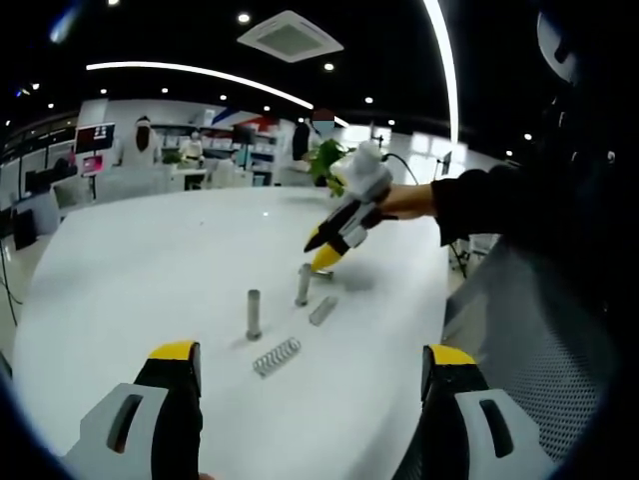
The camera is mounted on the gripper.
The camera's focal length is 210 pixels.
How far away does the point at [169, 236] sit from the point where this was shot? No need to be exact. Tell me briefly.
From where the picture was taken, the point at [169, 236] is about 0.4 m away.
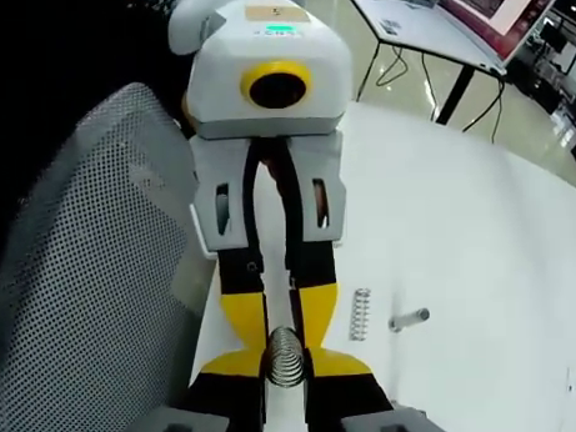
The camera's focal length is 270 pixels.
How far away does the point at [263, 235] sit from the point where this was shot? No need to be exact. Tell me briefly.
From where the picture was taken, the point at [263, 235] is about 0.3 m away.
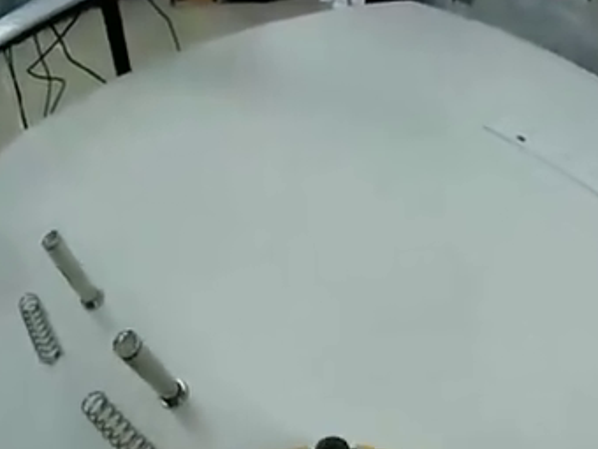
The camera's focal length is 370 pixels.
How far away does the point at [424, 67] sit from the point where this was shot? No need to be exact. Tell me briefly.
From where the picture was taken, the point at [424, 67] is about 0.5 m away.
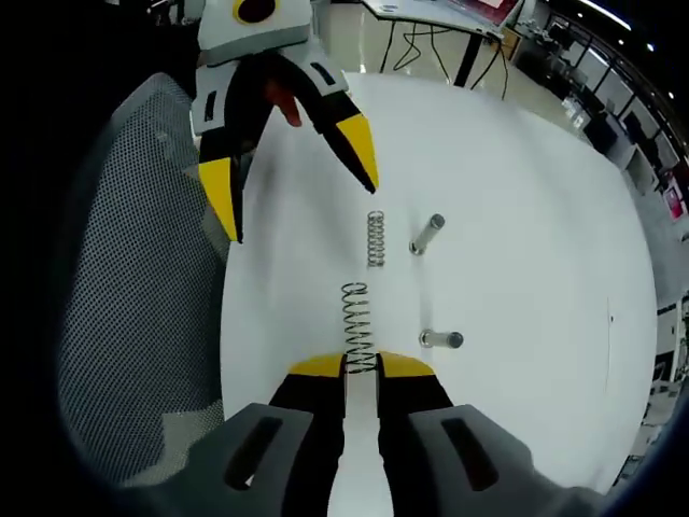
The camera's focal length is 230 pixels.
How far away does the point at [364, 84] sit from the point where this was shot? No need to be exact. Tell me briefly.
From where the picture was taken, the point at [364, 84] is about 0.3 m away.
